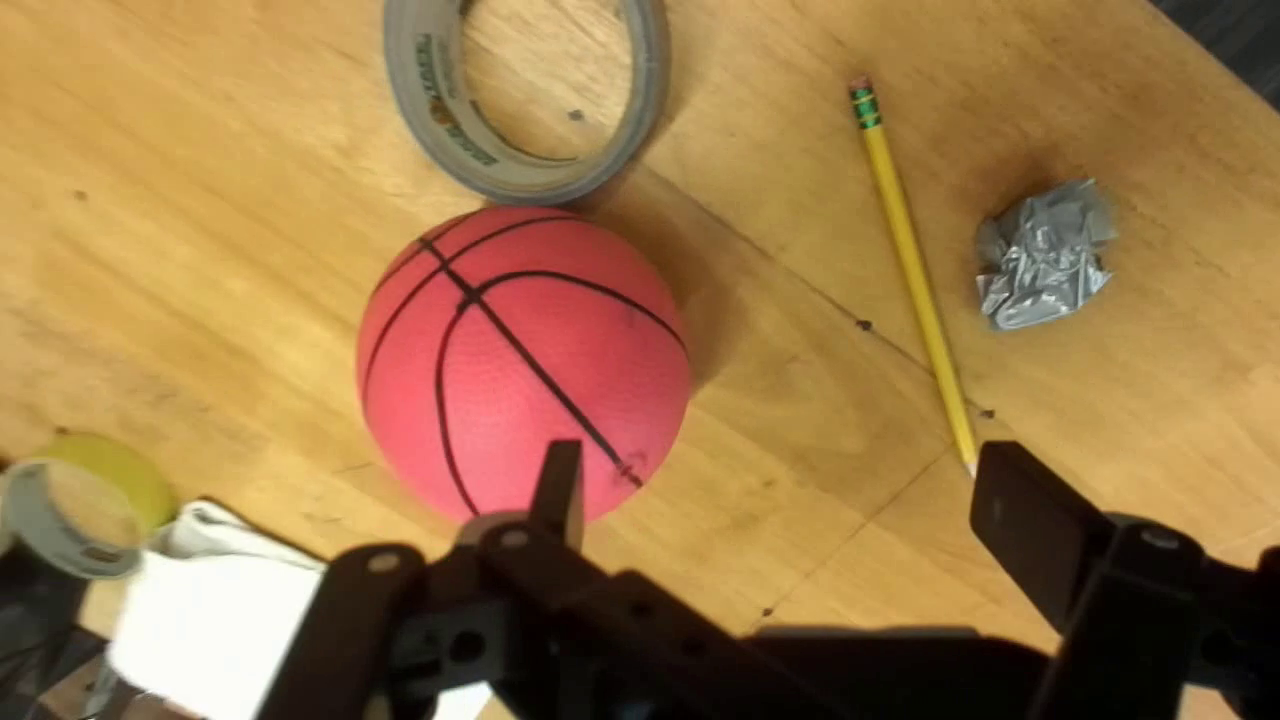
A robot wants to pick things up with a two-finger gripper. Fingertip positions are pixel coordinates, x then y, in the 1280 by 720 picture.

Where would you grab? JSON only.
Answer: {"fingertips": [[948, 325], [1129, 168]]}

